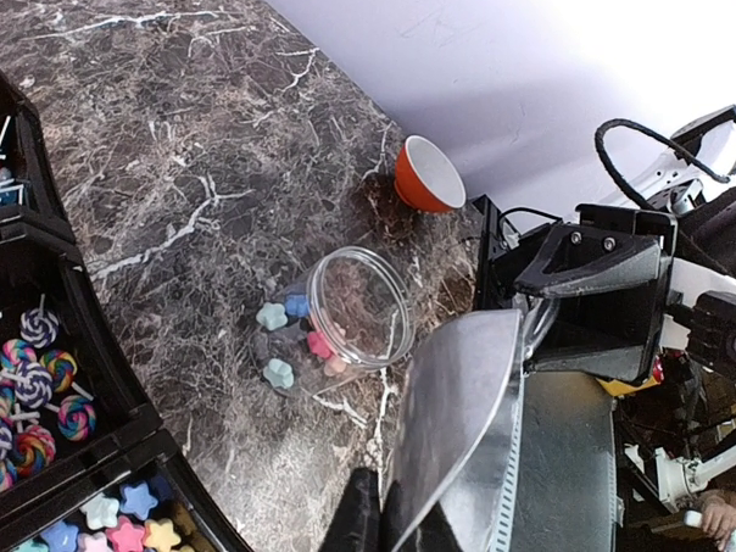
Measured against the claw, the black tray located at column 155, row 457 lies left.
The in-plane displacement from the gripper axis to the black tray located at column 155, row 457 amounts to 12 centimetres to the left and 8 centimetres down.
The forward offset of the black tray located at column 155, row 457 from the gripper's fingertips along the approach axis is 6 centimetres.
